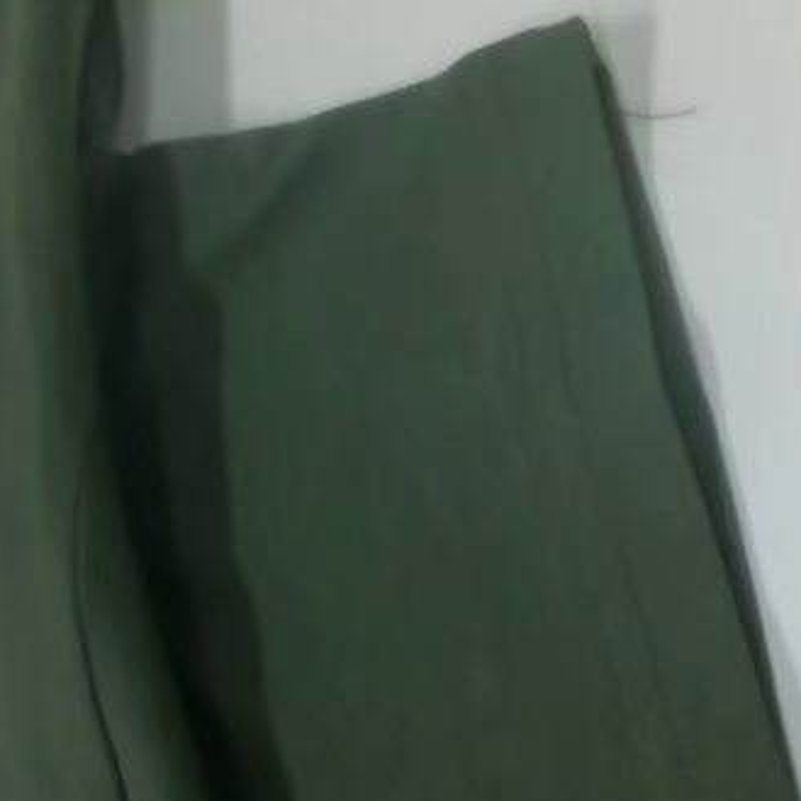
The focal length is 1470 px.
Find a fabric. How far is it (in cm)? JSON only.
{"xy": [410, 415], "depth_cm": 22.6}
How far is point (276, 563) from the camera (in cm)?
23.4
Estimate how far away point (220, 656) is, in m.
0.236
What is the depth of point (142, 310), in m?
0.249
